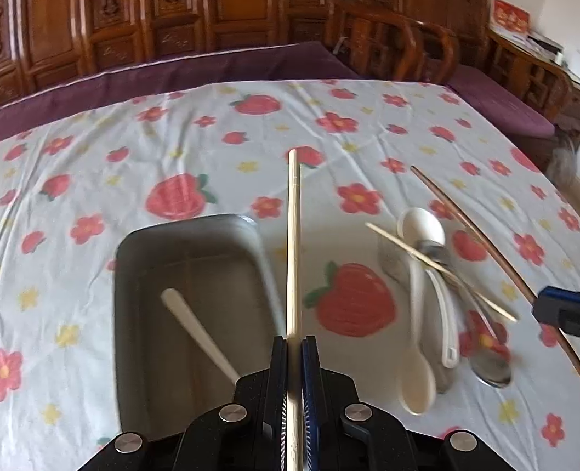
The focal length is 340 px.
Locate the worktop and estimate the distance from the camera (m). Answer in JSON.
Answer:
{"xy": [38, 240], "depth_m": 0.320}

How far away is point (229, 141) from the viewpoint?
1.504 feet

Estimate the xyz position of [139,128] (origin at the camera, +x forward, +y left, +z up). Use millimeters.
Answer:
(480, 238, 174)

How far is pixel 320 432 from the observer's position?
0.237 ft

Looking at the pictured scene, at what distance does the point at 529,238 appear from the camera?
0.383 metres

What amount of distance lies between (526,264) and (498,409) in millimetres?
205

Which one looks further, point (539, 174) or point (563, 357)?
point (539, 174)

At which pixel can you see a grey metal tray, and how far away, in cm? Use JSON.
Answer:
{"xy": [186, 240], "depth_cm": 29.5}

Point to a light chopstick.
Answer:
(294, 240)

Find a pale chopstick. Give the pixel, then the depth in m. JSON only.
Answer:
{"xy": [441, 269], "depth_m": 0.318}

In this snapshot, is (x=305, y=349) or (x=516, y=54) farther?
(x=516, y=54)

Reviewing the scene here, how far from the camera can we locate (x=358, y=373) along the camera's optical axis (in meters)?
0.255

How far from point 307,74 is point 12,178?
81.2cm

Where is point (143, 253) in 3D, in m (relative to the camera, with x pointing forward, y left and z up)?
(0.283, 0.132, -0.014)

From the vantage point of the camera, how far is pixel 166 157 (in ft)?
1.406

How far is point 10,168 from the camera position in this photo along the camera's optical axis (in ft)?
1.357

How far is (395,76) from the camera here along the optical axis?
31.54 inches

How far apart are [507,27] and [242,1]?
1318 millimetres

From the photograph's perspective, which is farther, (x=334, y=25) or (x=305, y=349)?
(x=334, y=25)

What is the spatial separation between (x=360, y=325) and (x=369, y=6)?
42.52 inches

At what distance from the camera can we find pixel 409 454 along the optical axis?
0.059m
